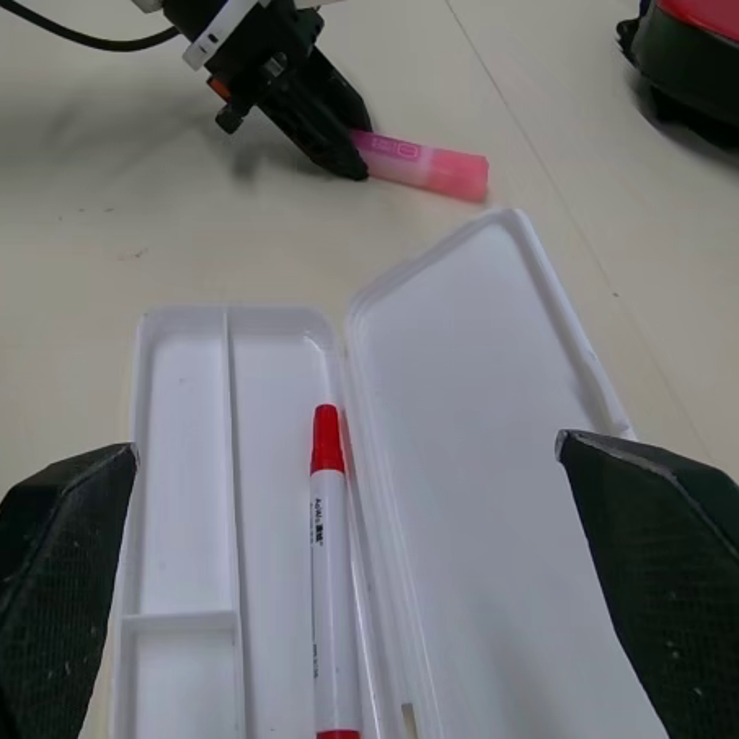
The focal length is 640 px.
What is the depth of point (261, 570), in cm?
22.6
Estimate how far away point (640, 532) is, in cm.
7.9
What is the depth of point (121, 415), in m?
0.258
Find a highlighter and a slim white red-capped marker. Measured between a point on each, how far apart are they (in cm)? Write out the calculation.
Highlighter: pixel (457, 175), depth ≈ 36.8 cm
Slim white red-capped marker: pixel (335, 651), depth ≈ 21.0 cm
Offset across the image ≈ 22.8 cm
Depth offset = 36.8 − 21.0 = 15.8 cm
Distance = √(offset across the image² + depth offset²) = √(22.8² + 15.8²) = 27.7 cm
